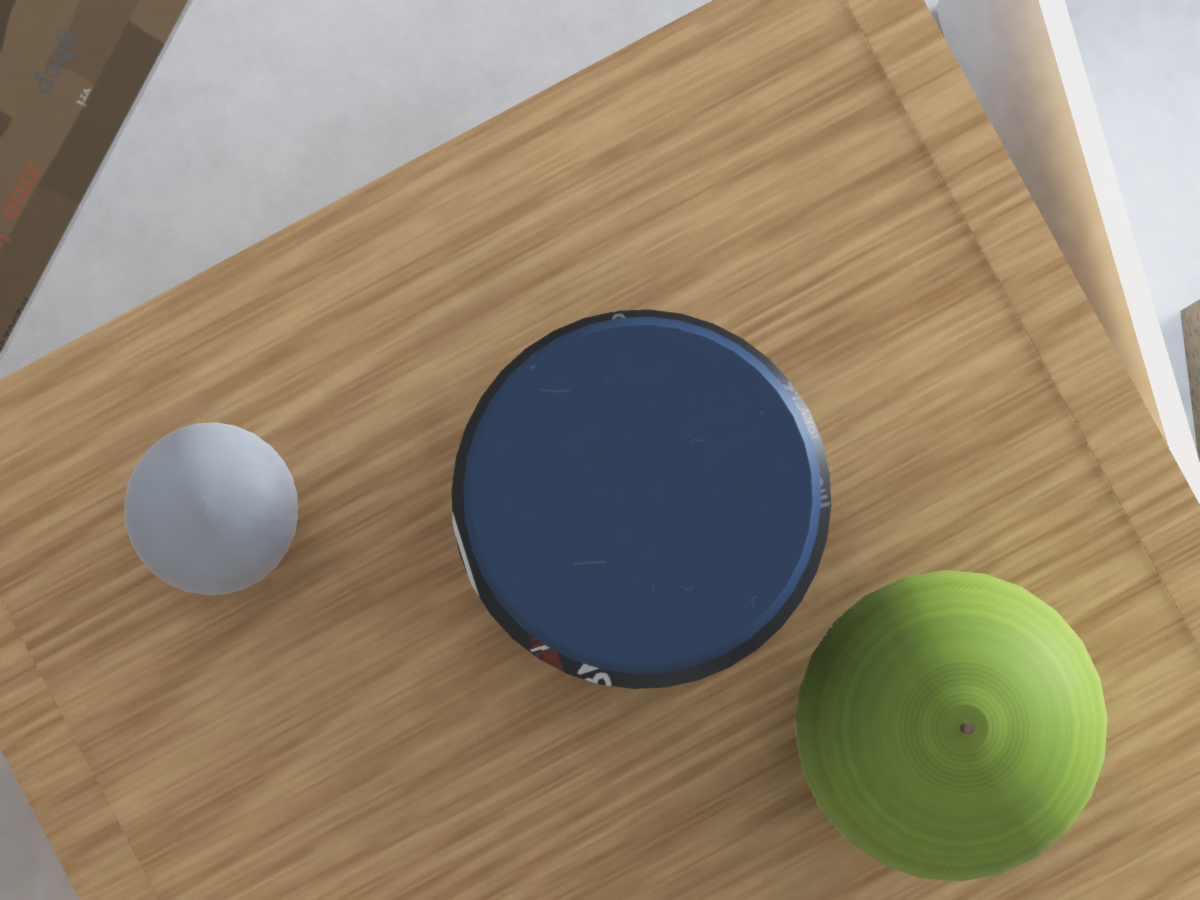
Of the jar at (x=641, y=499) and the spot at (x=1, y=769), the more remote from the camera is the spot at (x=1, y=769).
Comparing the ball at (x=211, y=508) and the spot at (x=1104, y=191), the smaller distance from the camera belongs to the ball at (x=211, y=508).
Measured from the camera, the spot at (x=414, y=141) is 131.0 centimeters away.
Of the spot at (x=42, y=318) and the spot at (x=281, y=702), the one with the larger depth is the spot at (x=42, y=318).
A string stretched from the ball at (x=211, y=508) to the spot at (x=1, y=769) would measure 47.5 centimeters.
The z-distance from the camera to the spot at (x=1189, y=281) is 130.3 centimeters.
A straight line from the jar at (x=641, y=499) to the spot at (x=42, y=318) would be 57.4 centimeters long.
